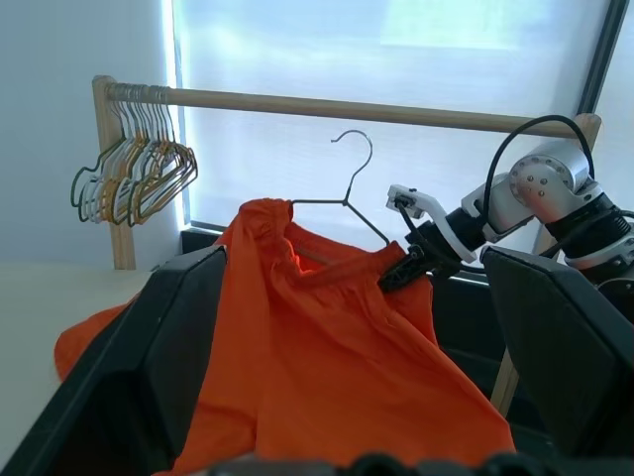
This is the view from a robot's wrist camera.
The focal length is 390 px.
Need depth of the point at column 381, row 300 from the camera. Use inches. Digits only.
17

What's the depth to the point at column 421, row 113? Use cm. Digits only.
62

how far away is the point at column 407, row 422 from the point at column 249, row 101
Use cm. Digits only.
56

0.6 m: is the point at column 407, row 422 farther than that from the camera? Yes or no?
No

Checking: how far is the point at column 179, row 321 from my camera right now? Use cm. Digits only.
7

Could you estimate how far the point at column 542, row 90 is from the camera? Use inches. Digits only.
44

